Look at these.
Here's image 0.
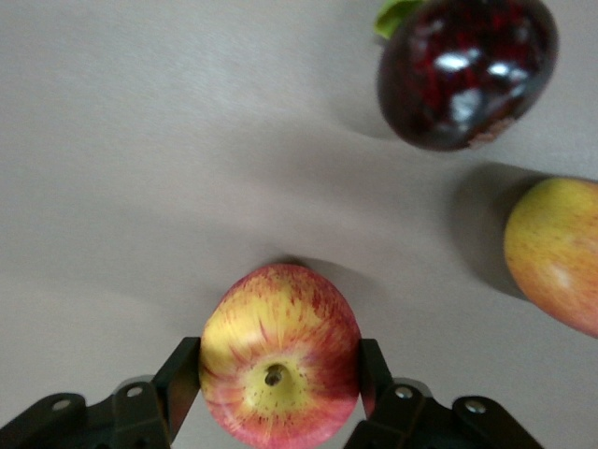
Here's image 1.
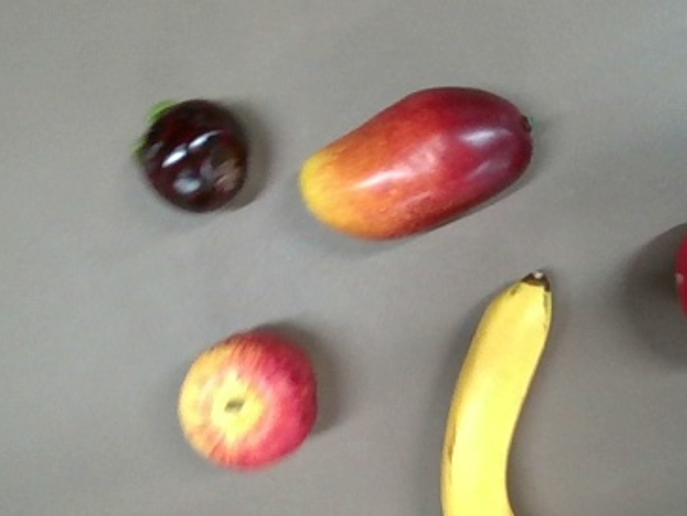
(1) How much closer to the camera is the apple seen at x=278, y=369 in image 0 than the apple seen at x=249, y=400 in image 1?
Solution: 22.9 cm
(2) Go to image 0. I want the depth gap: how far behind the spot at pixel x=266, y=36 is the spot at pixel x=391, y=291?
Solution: 2.9 cm
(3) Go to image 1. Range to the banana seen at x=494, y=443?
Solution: 38.3 cm
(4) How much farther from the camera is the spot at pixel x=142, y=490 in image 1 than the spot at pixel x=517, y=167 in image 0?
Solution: 27.3 cm
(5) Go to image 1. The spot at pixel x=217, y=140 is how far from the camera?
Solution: 38.8 cm
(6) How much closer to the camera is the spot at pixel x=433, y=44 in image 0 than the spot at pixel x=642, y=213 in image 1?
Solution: 27.7 cm
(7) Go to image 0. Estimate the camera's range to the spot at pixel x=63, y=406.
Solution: 10.1 cm
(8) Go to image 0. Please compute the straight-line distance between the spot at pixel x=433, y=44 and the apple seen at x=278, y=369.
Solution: 13.2 cm
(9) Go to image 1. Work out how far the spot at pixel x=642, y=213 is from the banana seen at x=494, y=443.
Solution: 15.1 cm
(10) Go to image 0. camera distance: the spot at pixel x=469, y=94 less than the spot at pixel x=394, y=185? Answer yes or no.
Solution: yes
